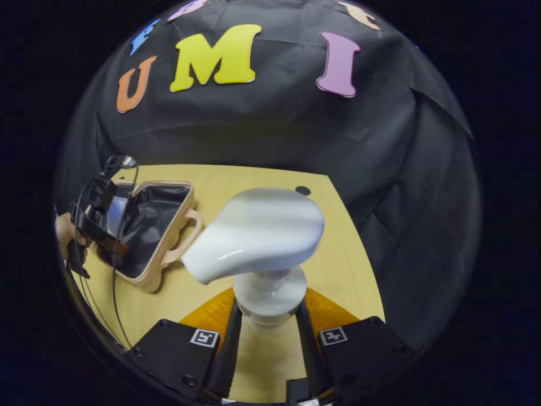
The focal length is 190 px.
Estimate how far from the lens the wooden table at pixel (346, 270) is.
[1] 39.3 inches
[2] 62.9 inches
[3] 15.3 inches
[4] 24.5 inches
[3]
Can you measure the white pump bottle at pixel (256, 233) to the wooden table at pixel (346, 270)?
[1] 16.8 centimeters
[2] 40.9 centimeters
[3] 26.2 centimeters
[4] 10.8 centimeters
[2]
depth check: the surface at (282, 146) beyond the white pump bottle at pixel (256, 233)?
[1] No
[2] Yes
[2]
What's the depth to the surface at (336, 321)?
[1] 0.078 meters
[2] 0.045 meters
[1]
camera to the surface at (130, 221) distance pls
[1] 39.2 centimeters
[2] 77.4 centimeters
[1]
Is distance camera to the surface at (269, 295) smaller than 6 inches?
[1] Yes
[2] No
[1]
